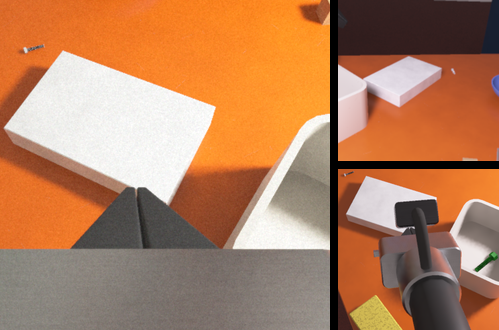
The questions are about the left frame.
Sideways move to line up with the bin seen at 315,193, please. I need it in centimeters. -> Approximately 16.7 centimeters to the right.
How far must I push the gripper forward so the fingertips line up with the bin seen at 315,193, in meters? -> About 0.120 meters.
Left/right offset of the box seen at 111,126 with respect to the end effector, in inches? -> 0.5 inches to the left.
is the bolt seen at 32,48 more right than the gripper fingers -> No
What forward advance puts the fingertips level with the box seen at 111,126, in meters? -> 0.162 meters in the pointing direction.
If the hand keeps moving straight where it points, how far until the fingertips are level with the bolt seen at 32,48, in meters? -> 0.284 meters or so.
